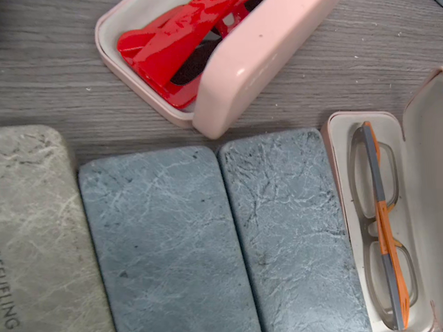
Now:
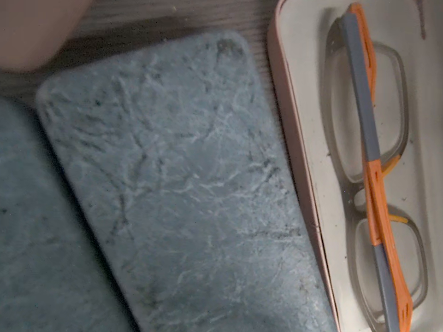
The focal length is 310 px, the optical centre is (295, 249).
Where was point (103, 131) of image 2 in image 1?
[250, 168]
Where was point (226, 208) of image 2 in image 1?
[306, 214]
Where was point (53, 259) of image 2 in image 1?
[219, 230]
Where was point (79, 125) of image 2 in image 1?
[240, 164]
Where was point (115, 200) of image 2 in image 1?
[251, 204]
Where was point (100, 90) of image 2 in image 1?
[252, 149]
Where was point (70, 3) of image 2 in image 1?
[240, 110]
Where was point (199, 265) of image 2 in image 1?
[290, 245]
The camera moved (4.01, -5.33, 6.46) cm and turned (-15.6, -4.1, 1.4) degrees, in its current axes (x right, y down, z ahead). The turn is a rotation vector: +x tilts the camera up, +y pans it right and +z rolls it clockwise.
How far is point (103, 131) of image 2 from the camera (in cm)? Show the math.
Same point in image 1: (250, 168)
Lens distortion: small, but non-square pixels can throw off triangulation
Depth by eye ≈ 8.7 cm
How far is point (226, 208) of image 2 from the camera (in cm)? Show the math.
Same point in image 1: (306, 214)
Lens distortion: small
Corrected for the turn = (306, 214) rotated by (15.6, 4.1, -1.4) degrees = (328, 122)
Disparity in x = 328 - 226 = 102 px
Pixels from centre = 328 - 295 = 33 px
Depth = (focal length × move right - pixels from centre × move ahead) / disparity = (310 × 4.01 - 33 × 6.46) / 102 = (1243.1 - 213.18) / 102 = 1029.92 / 102 = 10.1 cm
